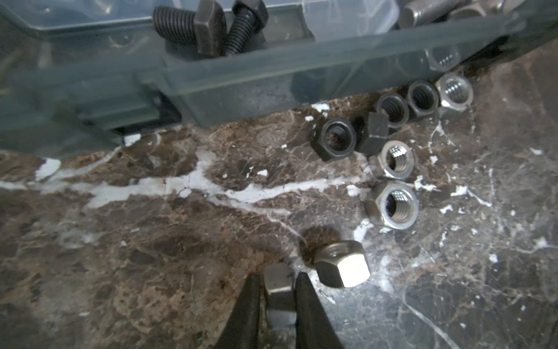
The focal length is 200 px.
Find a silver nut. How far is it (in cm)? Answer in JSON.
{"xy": [392, 201], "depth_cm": 11.8}
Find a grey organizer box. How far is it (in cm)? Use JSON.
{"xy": [94, 85], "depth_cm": 5.8}
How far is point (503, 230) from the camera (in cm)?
12.7
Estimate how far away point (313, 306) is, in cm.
6.9
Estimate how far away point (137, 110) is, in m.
0.07
